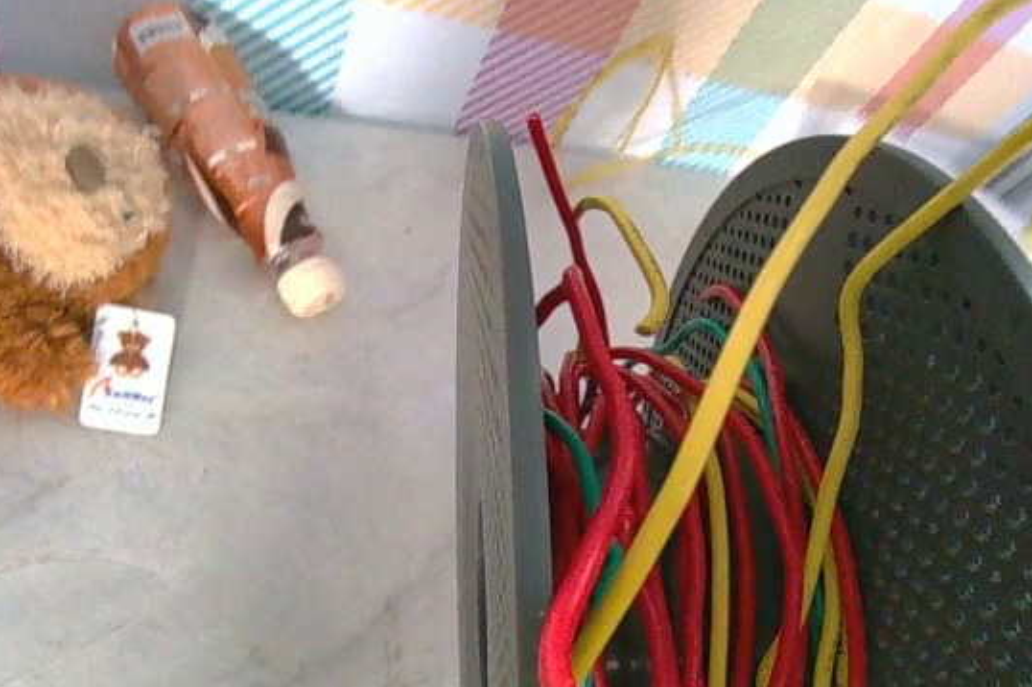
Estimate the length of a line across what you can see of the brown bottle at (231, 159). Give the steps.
Actual span ≈ 5.0 cm
Edge pixels: (194, 185), (275, 131)
Span in the image = sqrt((275 - 194)^2 + (185 - 131)^2) = 97 px
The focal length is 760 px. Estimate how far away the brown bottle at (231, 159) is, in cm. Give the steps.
Distance from the camera = focal length * actual span / span in the image = 760 * 5.0 / 97 = 39.2 cm
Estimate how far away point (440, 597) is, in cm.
36.7
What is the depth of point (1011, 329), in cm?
11.9
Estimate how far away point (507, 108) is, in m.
0.52
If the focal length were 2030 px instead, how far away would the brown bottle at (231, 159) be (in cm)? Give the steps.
Distance from the camera = focal length * actual span / span in the image = 2030 * 5.0 / 97 = 104.6 cm
